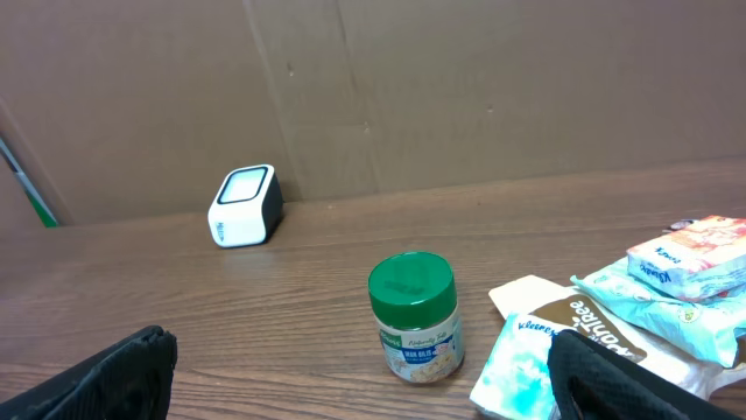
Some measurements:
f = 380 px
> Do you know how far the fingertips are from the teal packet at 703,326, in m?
approx 0.231 meters
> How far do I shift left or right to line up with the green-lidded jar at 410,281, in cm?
Probably 2.9 centimeters right.
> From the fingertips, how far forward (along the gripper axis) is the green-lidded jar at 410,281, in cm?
Around 16.0 centimeters to go.
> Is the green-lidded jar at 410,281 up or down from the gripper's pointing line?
It's down in the gripper's frame.
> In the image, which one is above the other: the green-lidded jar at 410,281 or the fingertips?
The green-lidded jar at 410,281 appears above the fingertips in the image.
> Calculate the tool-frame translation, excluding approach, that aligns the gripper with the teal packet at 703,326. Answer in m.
It's 0.193 meters right and 0.081 meters down.
